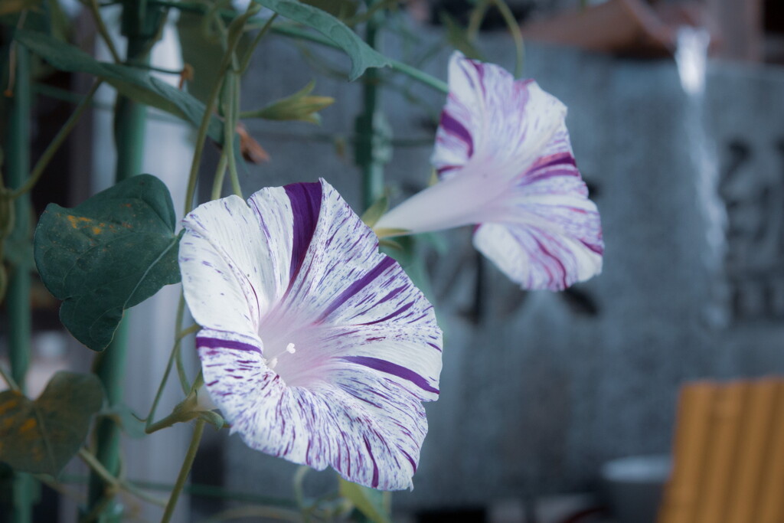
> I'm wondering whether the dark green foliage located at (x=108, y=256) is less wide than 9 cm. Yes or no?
Yes
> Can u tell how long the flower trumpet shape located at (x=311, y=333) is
8.9 cm
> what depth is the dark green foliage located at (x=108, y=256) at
30.1 cm
